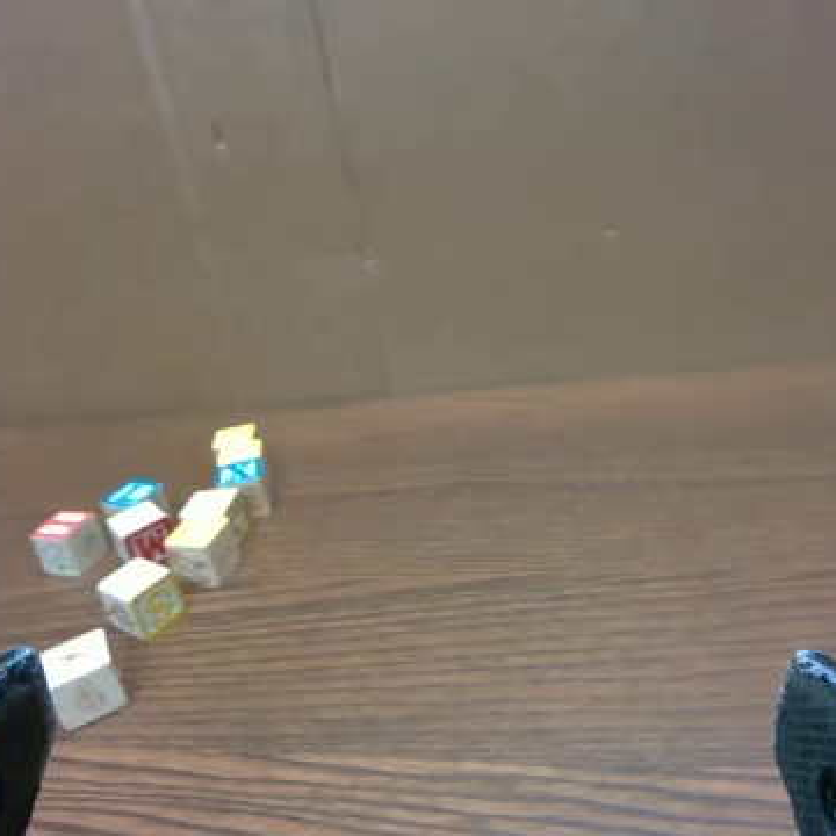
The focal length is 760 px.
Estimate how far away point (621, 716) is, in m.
0.311
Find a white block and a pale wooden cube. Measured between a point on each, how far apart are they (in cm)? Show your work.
White block: at (68, 542), depth: about 47.1 cm
Pale wooden cube: at (87, 695), depth: about 35.5 cm
Difference across the image: about 8.1 cm
Depth difference = 47.1 - 35.5 = 11.6 cm
Distance = sqrt(difference across the image^2 + depth difference^2) = sqrt(8.1^2 + 11.6^2) = 14.1 cm
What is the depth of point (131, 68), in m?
0.582
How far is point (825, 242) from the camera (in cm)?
53.9
